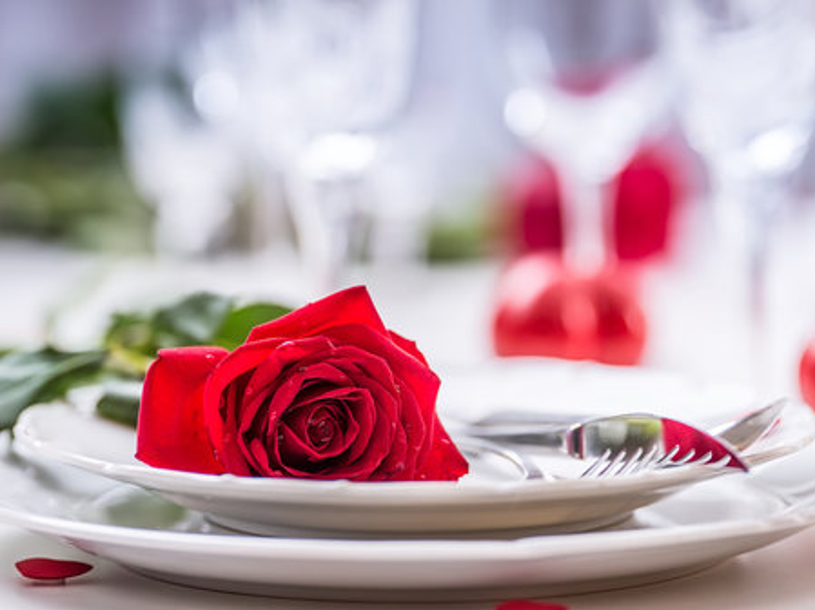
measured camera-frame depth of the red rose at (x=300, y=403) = 53.5 centimetres
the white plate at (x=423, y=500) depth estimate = 50.8 centimetres
